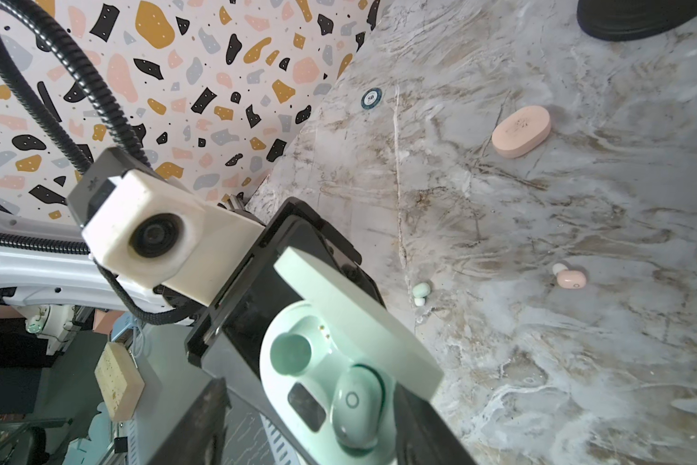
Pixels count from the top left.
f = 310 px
Query: how far ahead of the gripper tips is the earbud at <570, 279> along its axis
(in millimeters) Reply in plain English.
Result: To be level with the earbud at <570, 279>, the gripper must still advance 171 millimeters.
Query: Determine if the earbud at <570, 279> is positioned left of the end effector. Reply YES or NO.
Result: NO
